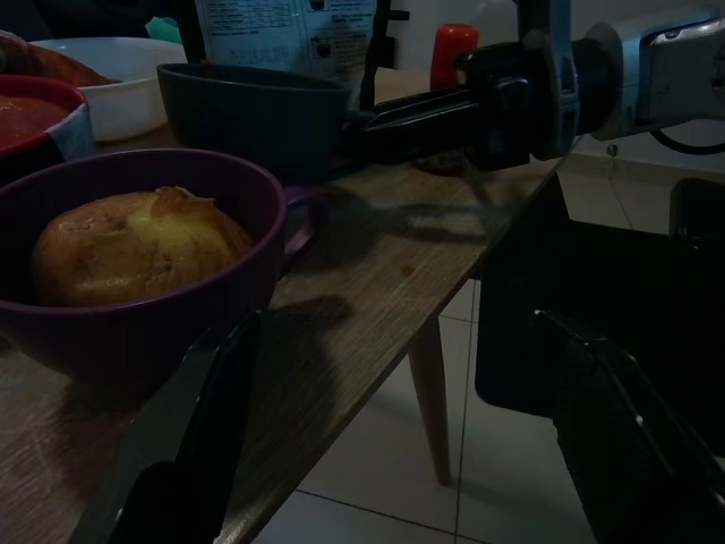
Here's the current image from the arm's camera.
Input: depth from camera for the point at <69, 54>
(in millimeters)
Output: 413 mm.
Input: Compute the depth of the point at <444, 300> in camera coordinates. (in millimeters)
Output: 225 mm.
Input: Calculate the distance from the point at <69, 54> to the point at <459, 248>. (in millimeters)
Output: 408 mm.
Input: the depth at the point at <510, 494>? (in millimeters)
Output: 898 mm.
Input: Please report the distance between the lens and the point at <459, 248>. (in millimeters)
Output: 257 mm.
